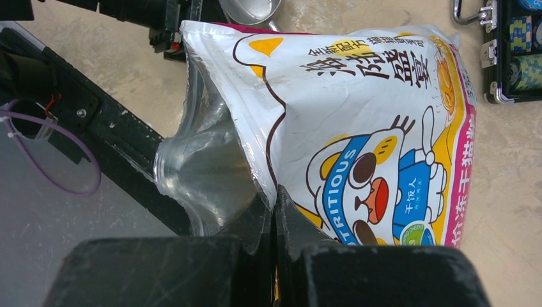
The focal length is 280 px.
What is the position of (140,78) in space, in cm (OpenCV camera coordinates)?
(-20.9, -12.2, 42.6)

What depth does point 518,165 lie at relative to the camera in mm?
360

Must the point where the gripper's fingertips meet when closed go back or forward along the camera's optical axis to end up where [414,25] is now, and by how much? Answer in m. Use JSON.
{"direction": "forward", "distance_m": 0.199}

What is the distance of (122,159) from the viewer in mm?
441

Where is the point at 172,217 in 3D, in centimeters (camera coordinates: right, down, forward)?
(-16.4, 9.6, 43.9)

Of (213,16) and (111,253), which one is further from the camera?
(213,16)

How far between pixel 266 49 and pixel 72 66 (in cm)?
43.7

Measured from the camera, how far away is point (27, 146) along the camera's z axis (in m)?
0.467

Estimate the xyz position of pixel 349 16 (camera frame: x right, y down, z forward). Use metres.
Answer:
(0.098, -0.187, 0.368)

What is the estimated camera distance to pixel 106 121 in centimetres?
44.0

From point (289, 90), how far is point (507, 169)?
377 mm

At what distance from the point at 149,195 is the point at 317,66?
380 mm

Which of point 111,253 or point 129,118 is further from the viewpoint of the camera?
point 129,118

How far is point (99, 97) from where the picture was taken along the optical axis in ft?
1.425

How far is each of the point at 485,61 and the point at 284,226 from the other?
0.372m

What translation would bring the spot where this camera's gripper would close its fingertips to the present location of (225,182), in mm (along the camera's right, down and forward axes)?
(-29, -11, 19)

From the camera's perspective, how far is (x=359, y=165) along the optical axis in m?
0.170

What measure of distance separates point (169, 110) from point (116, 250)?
0.427 meters

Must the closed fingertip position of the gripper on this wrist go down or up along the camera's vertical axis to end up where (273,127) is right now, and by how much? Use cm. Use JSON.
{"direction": "up", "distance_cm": 3.9}

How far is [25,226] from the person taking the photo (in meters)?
0.490

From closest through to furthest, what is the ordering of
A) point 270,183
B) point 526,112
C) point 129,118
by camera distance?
point 270,183 → point 526,112 → point 129,118

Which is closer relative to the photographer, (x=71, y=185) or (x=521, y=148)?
(x=521, y=148)

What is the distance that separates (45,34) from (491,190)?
0.707 meters

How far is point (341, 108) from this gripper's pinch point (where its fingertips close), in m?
0.065

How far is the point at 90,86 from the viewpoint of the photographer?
0.436 metres

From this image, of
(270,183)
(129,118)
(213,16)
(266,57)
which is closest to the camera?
(270,183)

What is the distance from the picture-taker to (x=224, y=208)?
6.51 inches
